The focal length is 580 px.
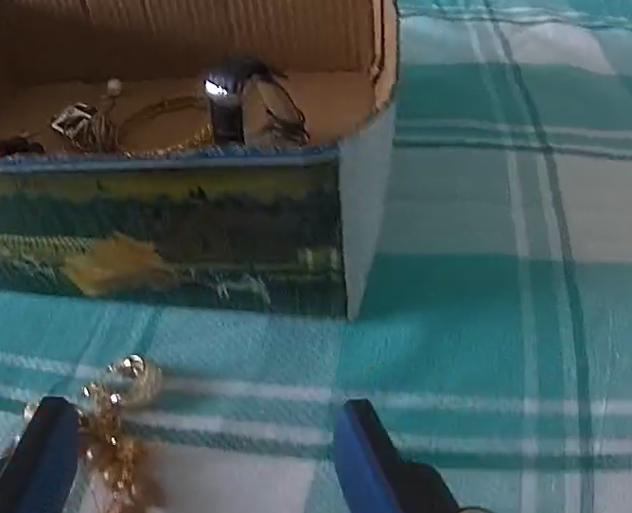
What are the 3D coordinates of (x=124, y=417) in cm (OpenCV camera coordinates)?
(-7.2, 6.2, 20.8)

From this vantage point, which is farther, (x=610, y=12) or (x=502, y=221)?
(x=610, y=12)

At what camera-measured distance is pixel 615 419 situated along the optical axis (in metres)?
0.194

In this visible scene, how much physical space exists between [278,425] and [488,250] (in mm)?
123

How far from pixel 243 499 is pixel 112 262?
0.357ft

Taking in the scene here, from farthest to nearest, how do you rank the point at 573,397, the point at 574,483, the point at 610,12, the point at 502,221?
the point at 610,12
the point at 502,221
the point at 573,397
the point at 574,483

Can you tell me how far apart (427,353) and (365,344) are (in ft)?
0.081

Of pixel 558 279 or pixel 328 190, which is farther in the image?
pixel 558 279

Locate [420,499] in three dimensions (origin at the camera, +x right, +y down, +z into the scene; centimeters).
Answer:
(1.8, 3.8, 8.6)

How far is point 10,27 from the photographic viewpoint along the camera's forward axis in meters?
0.356

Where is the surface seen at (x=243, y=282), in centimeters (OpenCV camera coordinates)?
(-2.8, 1.0, 22.6)

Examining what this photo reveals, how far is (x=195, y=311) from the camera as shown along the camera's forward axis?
24.5 cm

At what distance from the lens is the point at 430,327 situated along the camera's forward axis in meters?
0.231

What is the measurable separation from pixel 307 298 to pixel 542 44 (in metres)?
0.293

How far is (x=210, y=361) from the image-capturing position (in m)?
0.226

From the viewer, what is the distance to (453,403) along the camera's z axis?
20.6cm

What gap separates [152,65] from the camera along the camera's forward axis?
1.236 ft

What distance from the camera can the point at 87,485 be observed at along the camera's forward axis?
190 millimetres

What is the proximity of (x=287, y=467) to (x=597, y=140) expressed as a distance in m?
0.251

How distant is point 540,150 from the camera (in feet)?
0.994

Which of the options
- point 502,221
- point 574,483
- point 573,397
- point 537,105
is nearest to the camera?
point 574,483

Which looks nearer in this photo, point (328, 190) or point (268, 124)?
point (328, 190)

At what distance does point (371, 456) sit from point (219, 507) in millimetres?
108
